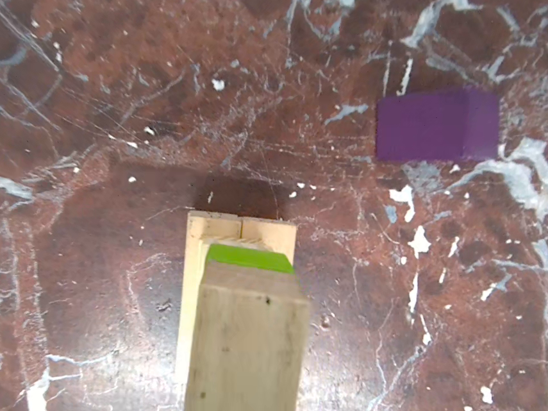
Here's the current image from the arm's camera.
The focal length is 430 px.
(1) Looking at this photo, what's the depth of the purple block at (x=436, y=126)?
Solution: ~21.1 centimeters
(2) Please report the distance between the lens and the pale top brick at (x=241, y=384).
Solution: ~11.4 centimeters
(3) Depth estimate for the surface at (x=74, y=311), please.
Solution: ~22.4 centimeters
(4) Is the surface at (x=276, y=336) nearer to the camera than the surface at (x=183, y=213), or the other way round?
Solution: The surface at (x=276, y=336)
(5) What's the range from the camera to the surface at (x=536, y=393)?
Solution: ~24.8 centimeters
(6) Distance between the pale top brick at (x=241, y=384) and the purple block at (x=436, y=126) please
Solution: ~14.8 centimeters
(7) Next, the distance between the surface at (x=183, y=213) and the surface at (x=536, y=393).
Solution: ~20.1 centimeters
